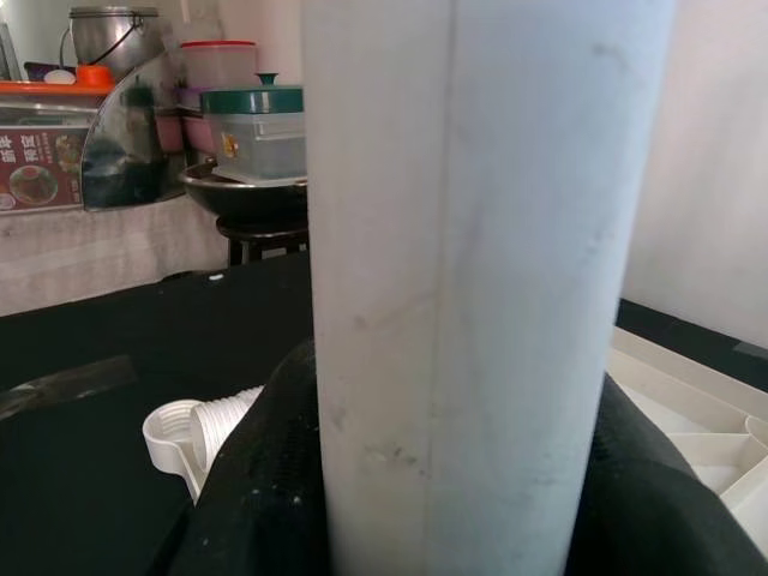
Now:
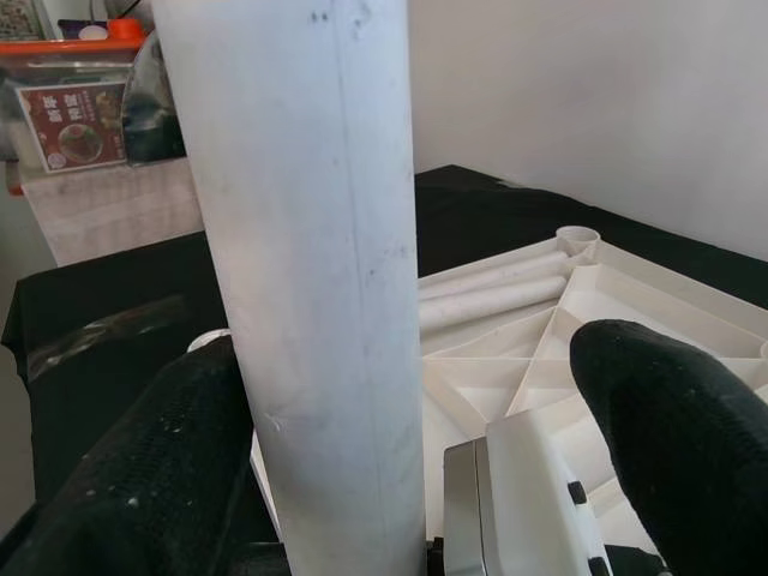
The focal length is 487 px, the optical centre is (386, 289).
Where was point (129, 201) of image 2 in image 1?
[81, 247]
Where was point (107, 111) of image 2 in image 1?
[66, 154]
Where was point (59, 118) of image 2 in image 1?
[13, 158]
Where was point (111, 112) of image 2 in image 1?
[70, 155]
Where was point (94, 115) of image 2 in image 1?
[51, 158]
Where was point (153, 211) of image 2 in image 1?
[106, 259]
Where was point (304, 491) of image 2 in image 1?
moved
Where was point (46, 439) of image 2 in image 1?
out of view
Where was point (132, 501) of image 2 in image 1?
on the gripper
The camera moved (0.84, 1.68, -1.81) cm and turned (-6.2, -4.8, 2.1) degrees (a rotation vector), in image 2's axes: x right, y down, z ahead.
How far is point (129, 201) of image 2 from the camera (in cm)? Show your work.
Same point in image 1: (81, 247)
Lens distortion: small
Corrected for the turn = (81, 247) rotated by (6.2, 4.8, -2.1) degrees = (129, 207)
Shift in y = 207 - 201 = 6 px, too small to triangulate
Depth ≈ 107.8 cm
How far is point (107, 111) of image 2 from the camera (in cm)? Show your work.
Same point in image 1: (66, 154)
Lens distortion: small
Corrected for the turn = (66, 154) rotated by (6.2, 4.8, -2.1) degrees = (106, 115)
Shift in y = 115 - 111 = 4 px, too small to triangulate
Depth ≈ 101.1 cm
